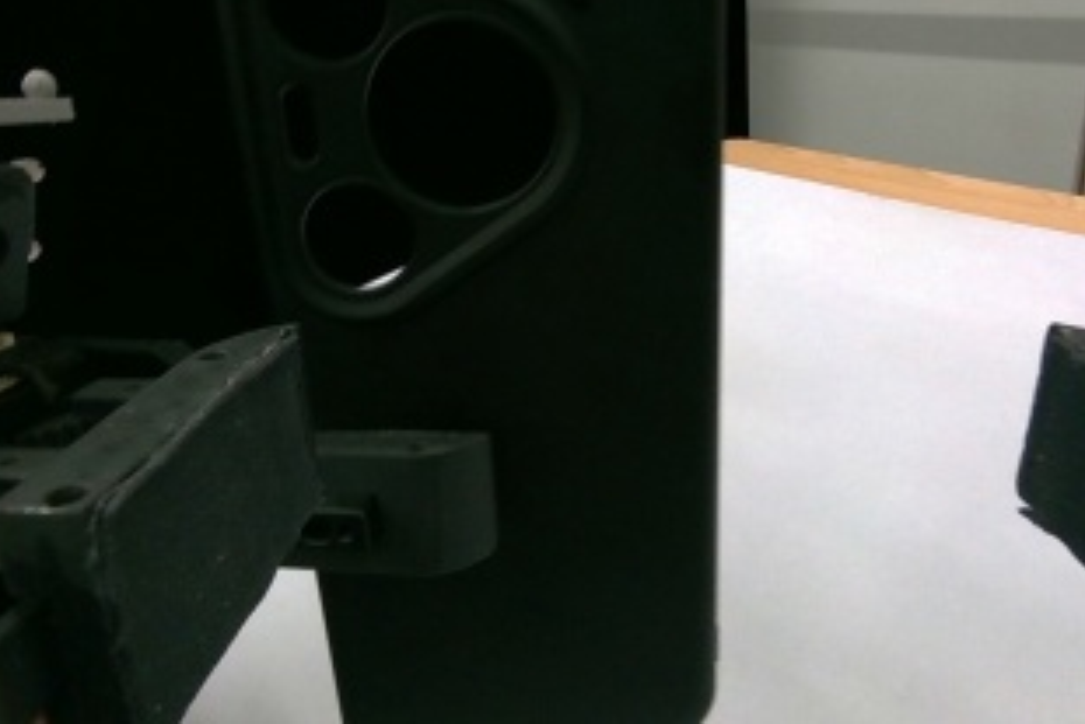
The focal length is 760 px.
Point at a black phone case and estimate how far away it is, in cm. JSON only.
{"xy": [470, 29], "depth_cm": 9.7}
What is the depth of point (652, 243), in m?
0.100
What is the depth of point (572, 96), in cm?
9.4
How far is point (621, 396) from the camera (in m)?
0.107
